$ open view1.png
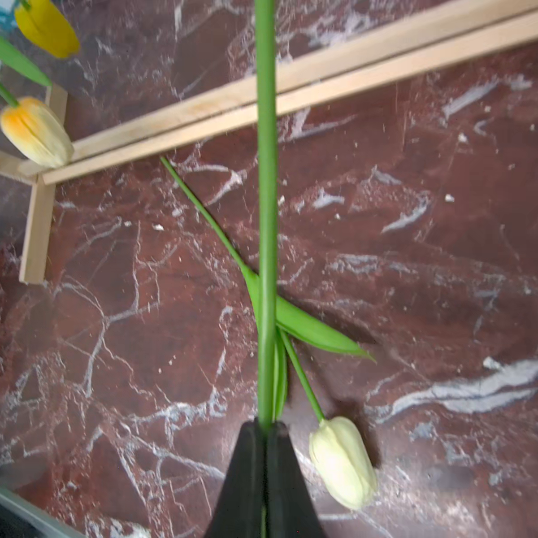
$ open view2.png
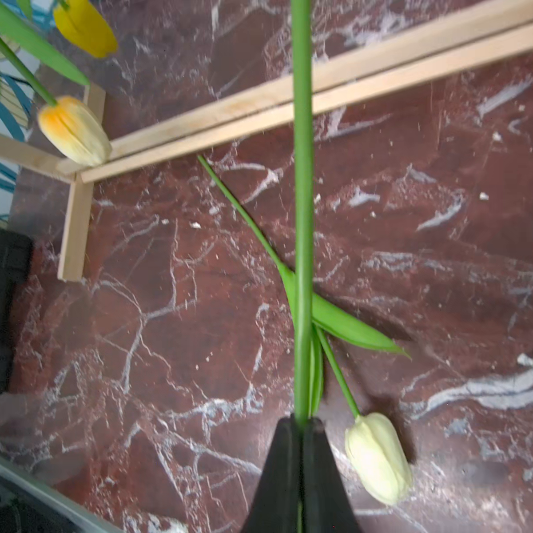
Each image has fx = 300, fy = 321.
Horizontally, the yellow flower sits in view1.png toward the left.
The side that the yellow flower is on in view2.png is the left.
